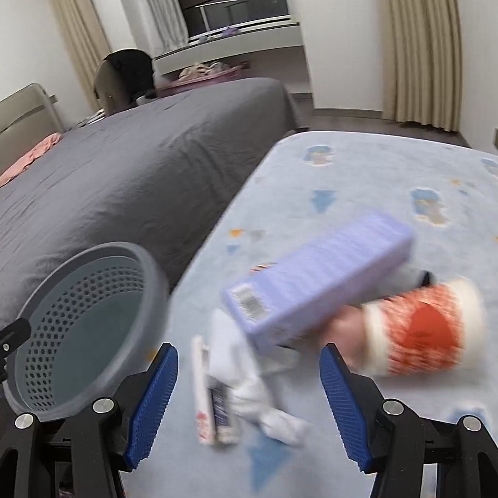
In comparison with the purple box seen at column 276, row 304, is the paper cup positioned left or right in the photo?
right
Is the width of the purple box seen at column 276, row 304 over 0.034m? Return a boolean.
true
